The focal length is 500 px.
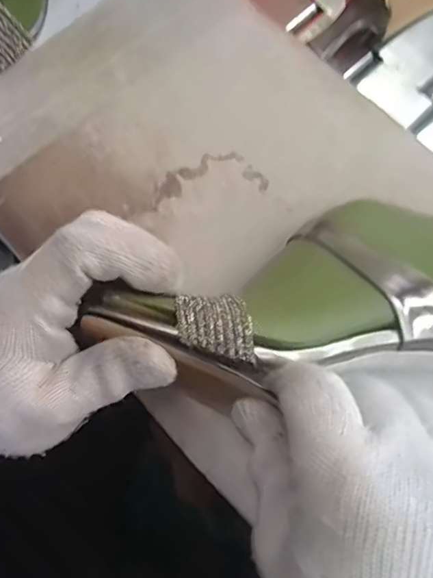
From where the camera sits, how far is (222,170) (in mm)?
336

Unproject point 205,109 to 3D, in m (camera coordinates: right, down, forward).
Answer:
(-0.008, -0.122, 0.344)

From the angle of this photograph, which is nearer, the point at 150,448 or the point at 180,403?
the point at 180,403

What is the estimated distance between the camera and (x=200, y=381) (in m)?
0.310

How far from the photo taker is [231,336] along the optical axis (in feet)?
0.751

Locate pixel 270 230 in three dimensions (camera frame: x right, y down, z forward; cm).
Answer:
(3.3, -3.8, 32.7)

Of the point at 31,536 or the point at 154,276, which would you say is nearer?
the point at 154,276

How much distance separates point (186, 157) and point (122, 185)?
47 millimetres

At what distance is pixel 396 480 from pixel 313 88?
27.5cm

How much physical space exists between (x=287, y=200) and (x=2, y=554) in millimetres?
419

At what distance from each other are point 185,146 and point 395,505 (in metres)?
0.247

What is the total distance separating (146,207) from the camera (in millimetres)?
325

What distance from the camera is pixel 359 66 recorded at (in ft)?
1.401

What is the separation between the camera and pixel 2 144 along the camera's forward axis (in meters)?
0.327

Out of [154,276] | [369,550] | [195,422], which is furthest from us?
[195,422]

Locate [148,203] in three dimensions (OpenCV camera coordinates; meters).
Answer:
(-0.045, -0.056, 0.326)

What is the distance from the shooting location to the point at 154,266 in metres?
0.226

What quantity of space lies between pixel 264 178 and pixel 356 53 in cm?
17.4

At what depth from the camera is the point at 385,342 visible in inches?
10.07

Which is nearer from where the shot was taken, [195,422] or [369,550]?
[369,550]

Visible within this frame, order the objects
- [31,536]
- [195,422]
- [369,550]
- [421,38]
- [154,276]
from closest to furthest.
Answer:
[369,550]
[154,276]
[195,422]
[421,38]
[31,536]

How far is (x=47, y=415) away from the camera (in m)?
0.234

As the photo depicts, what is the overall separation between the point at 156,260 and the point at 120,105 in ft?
0.543
